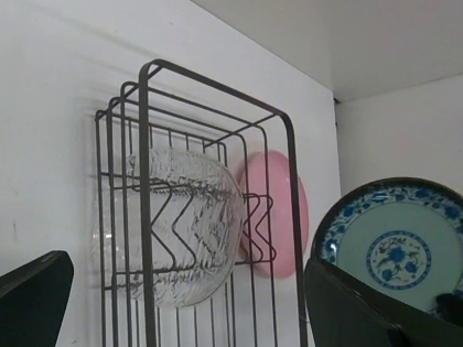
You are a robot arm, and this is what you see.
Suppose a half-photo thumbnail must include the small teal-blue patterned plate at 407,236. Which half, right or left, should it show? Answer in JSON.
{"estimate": "right"}

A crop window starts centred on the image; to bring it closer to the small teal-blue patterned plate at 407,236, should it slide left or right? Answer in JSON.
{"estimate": "right"}

